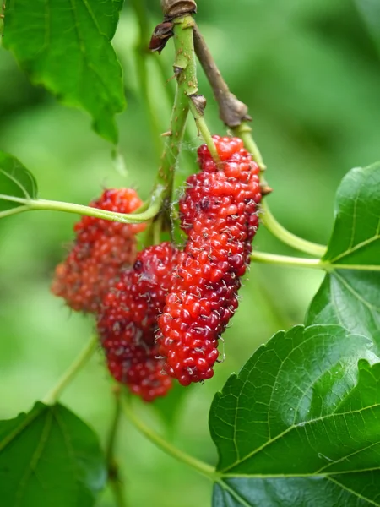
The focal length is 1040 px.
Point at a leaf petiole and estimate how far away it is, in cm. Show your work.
Location: (165, 444)
Edges: (122, 408), (215, 479)
Size in pixels = √((215 - 122)² + (479 - 408)²) = 117 px
Real size ≈ 1.7 cm
Depth = focal length · real size / size in pixels = 1040 · 1.7 / 117 = 15.1 cm
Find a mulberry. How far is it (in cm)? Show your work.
Location: (209, 259)
Edges: (182, 384), (236, 138)
Size in pixels = √((236 - 182)² + (384 - 138)²) = 252 px
Real size ≈ 3.1 cm
Depth = focal length · real size / size in pixels = 1040 · 3.1 / 252 = 12.8 cm
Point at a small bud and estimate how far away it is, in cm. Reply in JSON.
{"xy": [160, 36], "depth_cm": 13.2}
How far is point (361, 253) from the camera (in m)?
0.147
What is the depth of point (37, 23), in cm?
14.7
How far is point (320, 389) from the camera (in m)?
0.131
